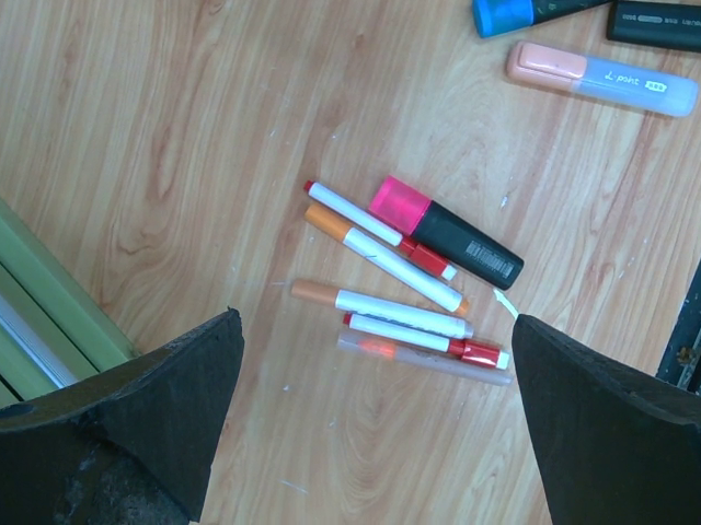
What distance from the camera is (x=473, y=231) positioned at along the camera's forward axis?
0.978ft

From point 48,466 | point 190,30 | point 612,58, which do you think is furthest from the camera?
point 190,30

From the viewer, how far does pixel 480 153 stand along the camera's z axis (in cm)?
30.8

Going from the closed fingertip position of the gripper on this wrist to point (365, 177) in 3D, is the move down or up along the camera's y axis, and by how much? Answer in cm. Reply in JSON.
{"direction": "up", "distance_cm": 7.5}

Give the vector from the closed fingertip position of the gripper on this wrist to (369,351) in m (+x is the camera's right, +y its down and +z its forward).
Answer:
(0.004, 0.041, 0.167)

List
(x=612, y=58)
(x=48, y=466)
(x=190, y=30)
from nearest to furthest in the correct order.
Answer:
(x=48, y=466), (x=612, y=58), (x=190, y=30)

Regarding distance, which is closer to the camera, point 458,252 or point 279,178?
point 458,252

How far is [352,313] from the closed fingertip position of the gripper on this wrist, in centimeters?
16.9

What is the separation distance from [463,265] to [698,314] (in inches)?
6.65

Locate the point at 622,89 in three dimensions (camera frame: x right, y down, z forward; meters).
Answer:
(0.169, -0.108, 0.283)

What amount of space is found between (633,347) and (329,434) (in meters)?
0.217

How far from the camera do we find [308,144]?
0.317m

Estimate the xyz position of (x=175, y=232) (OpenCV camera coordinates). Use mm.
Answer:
(-118, -20, 329)

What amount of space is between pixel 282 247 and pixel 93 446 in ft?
0.831

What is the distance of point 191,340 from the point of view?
4.53 inches

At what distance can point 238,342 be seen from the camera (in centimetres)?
14.6

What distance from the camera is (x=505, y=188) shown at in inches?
12.11

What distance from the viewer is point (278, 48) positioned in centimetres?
31.4

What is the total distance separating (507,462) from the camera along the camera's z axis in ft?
1.052

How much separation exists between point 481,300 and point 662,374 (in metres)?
0.141

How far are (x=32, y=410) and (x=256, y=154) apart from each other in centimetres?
26.2

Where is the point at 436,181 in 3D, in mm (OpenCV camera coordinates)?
(57, -54, 311)

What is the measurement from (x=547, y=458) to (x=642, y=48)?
11.55 inches

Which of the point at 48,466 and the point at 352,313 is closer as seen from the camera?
the point at 48,466

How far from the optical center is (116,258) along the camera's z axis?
1.097 feet

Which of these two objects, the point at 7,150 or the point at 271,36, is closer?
the point at 271,36

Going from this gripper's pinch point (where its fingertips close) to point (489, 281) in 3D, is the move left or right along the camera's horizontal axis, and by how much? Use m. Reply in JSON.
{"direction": "right", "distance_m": 0.082}
